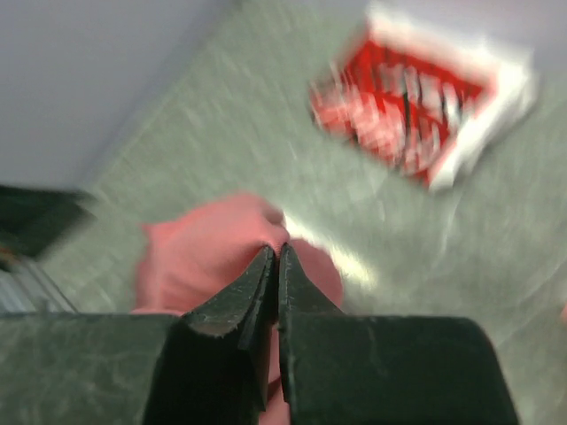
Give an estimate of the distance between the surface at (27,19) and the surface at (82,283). Best guess: 43.1 cm.
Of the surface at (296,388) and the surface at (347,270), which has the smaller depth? The surface at (296,388) is the nearer one.
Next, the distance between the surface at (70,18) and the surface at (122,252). roughly 39.5 cm
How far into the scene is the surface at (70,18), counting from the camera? I'd say 55.5 cm.
